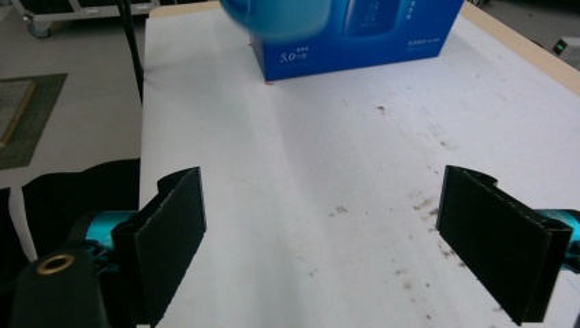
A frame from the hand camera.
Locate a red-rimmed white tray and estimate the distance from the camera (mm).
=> I'd need a view that shows the red-rimmed white tray, and this one doesn't.
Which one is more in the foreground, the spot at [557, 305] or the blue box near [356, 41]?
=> The spot at [557, 305]
